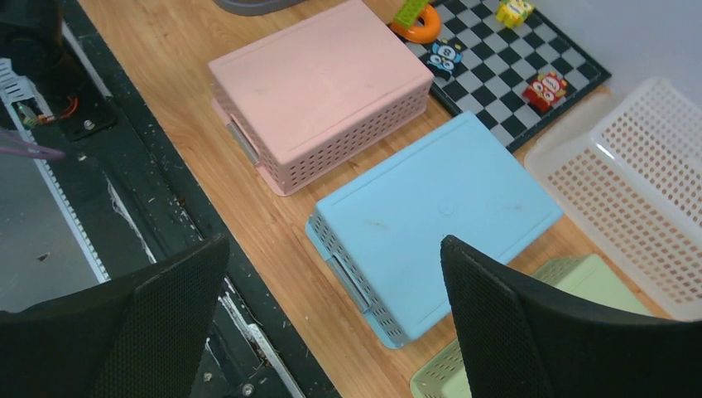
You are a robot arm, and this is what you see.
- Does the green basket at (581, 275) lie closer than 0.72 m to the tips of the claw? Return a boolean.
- True
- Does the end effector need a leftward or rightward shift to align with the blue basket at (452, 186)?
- Right
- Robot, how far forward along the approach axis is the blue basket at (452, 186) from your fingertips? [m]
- 0.223 m
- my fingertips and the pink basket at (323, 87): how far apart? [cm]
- 38.5 cm
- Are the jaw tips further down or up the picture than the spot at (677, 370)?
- Up
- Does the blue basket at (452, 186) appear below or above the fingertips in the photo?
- Above
